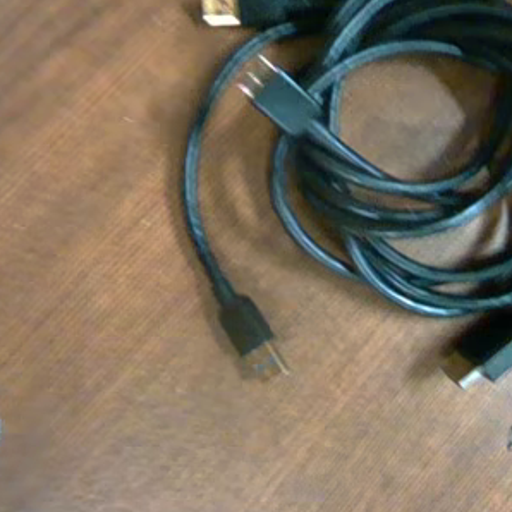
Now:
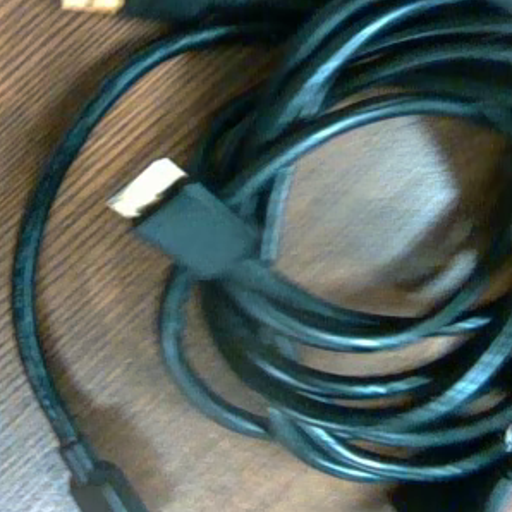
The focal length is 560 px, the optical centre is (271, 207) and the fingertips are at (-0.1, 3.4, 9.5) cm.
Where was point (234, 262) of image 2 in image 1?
[309, 121]
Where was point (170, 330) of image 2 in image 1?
[277, 179]
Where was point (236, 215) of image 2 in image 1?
[310, 97]
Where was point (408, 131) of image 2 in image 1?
[424, 79]
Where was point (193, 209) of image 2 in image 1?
[283, 86]
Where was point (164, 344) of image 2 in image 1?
[273, 192]
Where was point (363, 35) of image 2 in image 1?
[374, 6]
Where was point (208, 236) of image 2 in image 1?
[292, 105]
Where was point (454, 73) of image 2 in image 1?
[440, 26]
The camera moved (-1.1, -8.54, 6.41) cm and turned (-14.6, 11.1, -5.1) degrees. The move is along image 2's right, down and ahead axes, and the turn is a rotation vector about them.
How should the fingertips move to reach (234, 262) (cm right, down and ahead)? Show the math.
Same point in image 1: (309, 121)
Lens distortion: small
Without the rotation = (309, 121) rotated by (14.6, -11.1, 5.1) degrees = (213, -36)
Shift in y = -36 − 262 = -298 px
Pixels from centre = -36 − 207 = -243 px
Depth = (focal length × move down − pixels from centre × move ahead) ÷ shift = (560 × (-8.54) − (-243) × 6.41) ÷ (-298) = (-4782.4 − (-1557.63)) ÷ (-298) = -3224.77 ÷ (-298) = 10.8 cm
Right of the camera = (x − centre x) × depth ÷ focal length = (234 − 271) × 10.8 ÷ 560 = -0.7 cm
Down from the camera = (y − centre y) × depth ÷ focal length = (262 − 207) × 10.8 ÷ 560 = 1.1 cm
Offset = (right, down, depth) − fingertips = (-0.7, 1.1, 10.8) − (-0.1, 3.4, 9.5) = (-0.6, -2.3, 1.3) cm
If I closed now, would that point be between the fingertips? no
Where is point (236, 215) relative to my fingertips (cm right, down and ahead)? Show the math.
Same point in image 1: (310, 97)
Lens distortion: small
Without the rotation = (310, 97) rotated by (14.6, -11.1, 5.1) degrees = (217, -64)
Shift in y = -64 − 215 = -279 px
Pixels from centre = -64 − 207 = -271 px
Depth = (focal length × move down − pixels from centre × move ahead) ÷ shift = (560 × (-8.54) − (-271) × 6.41) ÷ (-279) = (-4782.4 − (-1737.11)) ÷ (-279) = -3045.29 ÷ (-279) = 10.9 cm
Right of the camera = (x − centre x) × depth ÷ focal length = (236 − 271) × 10.9 ÷ 560 = -0.7 cm
Down from the camera = (y − centre y) × depth ÷ focal length = (215 − 207) × 10.9 ÷ 560 = 0.2 cm
Offset = (right, down, depth) − fingertips = (-0.7, 0.2, 10.9) − (-0.1, 3.4, 9.5) = (-0.6, -3.2, 1.4) cm
If I closed now, would that point be between the fingertips? no
